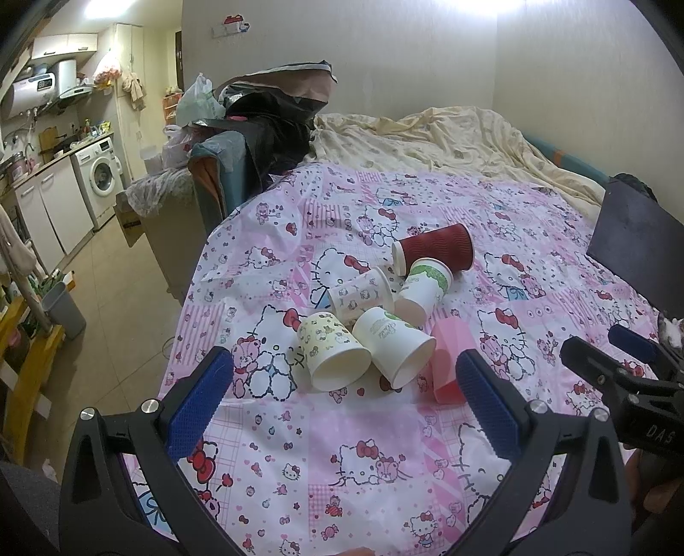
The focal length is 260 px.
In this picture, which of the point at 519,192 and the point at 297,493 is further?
the point at 519,192

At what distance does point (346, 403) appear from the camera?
10.68 inches

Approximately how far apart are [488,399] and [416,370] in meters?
0.231

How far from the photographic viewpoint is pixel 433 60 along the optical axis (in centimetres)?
123.4

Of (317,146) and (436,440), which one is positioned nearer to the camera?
(436,440)

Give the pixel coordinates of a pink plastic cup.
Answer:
(449,364)

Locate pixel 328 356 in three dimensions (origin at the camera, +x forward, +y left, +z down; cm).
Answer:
(24.8, 1.4, 8.0)

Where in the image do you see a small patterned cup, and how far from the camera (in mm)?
[364,293], 325 mm

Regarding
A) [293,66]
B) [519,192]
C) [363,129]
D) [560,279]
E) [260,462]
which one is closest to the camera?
[260,462]

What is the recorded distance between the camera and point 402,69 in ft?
4.186

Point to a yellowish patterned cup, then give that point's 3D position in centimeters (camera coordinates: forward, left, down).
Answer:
(331, 355), at (24.8, 1.2, 7.9)

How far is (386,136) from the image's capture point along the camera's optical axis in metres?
1.296

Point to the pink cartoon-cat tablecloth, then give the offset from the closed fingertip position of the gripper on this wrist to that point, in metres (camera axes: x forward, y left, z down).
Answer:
(364,461), offset (0.087, -0.021, 0.155)

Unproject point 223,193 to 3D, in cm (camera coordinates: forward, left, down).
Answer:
(46.7, 23.8, -16.1)

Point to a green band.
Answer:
(434,276)

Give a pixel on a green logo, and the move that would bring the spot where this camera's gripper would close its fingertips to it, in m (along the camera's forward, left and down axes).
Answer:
[395, 347], offset (0.131, -0.053, 0.040)

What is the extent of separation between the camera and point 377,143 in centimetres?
116.1

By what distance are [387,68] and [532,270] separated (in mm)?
1530

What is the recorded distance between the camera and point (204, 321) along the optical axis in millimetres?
346

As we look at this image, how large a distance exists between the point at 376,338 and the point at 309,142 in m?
1.085

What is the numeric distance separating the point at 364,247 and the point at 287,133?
2.685ft

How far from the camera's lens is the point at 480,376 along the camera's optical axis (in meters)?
0.086

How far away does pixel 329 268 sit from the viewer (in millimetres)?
436
